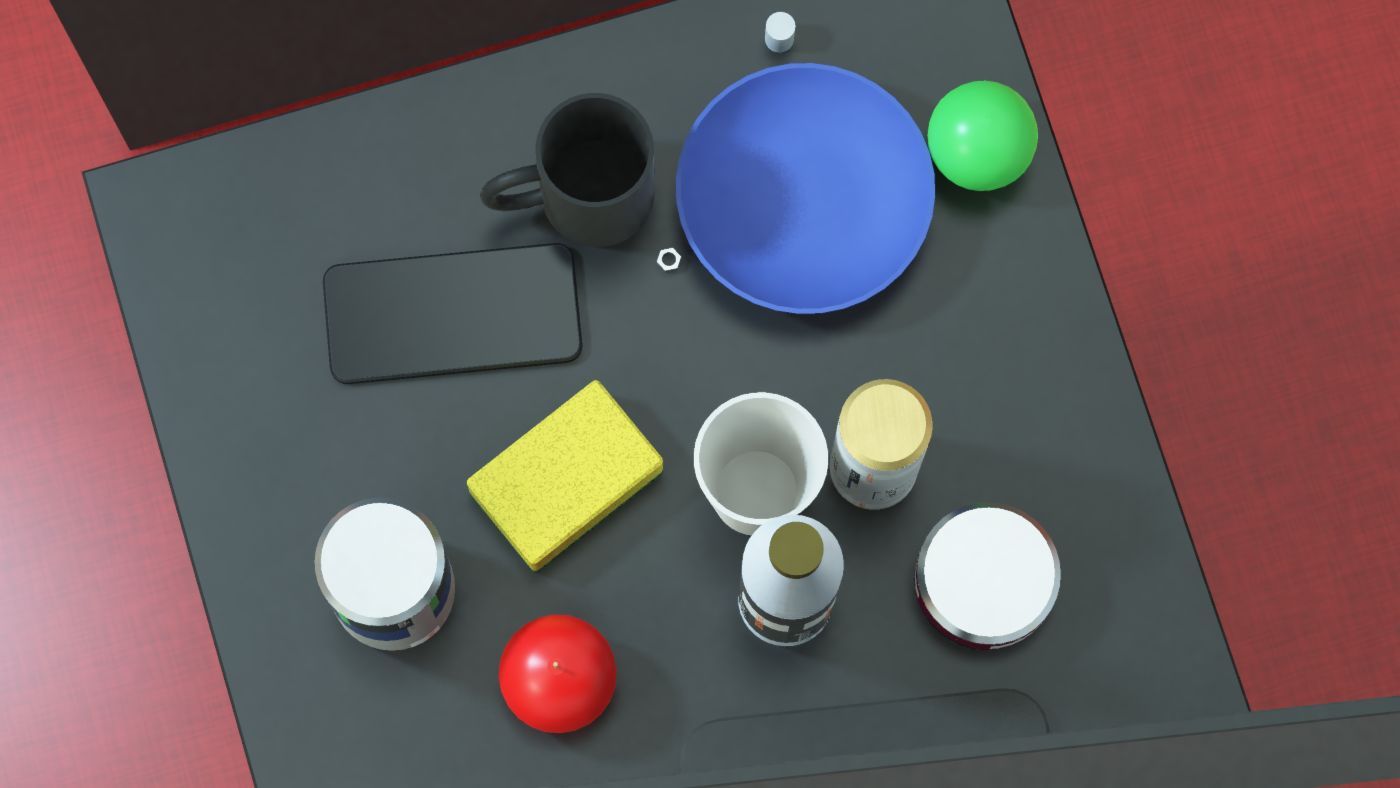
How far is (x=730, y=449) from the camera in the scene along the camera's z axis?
6.958 ft

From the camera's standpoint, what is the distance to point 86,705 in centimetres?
274.4

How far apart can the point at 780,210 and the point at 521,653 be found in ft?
1.064

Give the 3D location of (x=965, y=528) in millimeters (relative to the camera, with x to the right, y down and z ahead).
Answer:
(157, 80, 2102)

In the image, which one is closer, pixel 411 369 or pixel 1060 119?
pixel 411 369

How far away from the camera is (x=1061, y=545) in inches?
84.09

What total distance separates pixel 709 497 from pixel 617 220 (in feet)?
0.632

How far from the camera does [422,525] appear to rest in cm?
202.4

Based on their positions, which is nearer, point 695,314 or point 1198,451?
point 695,314

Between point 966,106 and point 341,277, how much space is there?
392 millimetres

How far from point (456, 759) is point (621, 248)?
1.074ft

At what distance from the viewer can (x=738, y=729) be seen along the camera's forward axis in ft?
6.893

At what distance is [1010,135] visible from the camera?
212.4 cm

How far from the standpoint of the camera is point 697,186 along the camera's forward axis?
216.1cm

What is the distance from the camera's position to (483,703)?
2.113 metres

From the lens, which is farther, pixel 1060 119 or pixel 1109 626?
pixel 1060 119

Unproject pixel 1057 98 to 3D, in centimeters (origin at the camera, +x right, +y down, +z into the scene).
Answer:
(28.7, -23.7, 285.3)
